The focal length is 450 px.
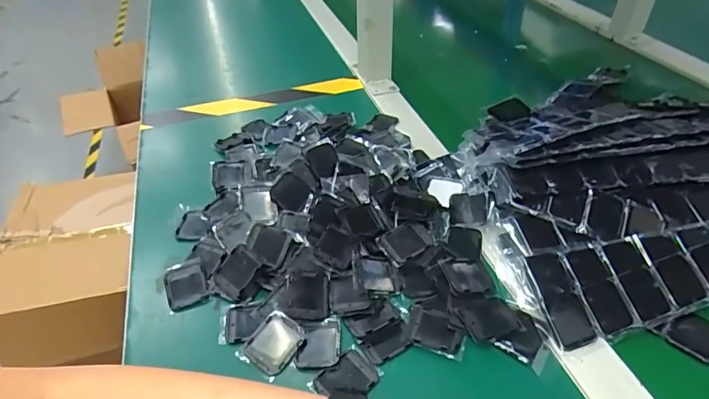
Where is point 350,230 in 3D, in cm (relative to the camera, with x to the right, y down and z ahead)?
(-0.4, 2.7, 39.6)

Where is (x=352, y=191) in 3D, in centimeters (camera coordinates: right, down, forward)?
(-0.2, -0.7, 42.8)

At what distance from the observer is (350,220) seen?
1.334 ft

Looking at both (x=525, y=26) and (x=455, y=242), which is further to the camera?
(x=525, y=26)

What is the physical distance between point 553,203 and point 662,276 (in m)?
0.10

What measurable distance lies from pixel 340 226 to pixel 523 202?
16.3 centimetres

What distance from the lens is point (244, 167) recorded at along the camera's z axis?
484mm

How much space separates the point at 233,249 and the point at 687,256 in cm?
36.9

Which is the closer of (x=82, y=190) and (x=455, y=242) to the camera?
(x=455, y=242)

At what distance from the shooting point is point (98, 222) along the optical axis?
43.58 inches

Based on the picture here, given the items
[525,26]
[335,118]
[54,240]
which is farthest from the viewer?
[525,26]

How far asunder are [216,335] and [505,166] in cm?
28.5

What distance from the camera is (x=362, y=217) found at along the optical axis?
41.5 cm

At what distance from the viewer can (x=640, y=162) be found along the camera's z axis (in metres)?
0.42

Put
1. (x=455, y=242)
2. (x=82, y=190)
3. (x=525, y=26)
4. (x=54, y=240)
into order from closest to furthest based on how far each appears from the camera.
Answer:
(x=455, y=242)
(x=54, y=240)
(x=82, y=190)
(x=525, y=26)

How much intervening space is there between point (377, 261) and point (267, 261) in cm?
9.2

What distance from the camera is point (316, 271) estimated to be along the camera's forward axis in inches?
14.65

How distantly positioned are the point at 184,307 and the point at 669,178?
1.457 ft

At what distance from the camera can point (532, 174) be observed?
0.41 meters

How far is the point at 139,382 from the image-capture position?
261mm

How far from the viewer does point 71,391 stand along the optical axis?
249mm

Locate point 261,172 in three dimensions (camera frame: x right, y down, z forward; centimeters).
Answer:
(-9.6, -2.7, 46.8)

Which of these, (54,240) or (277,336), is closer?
(277,336)
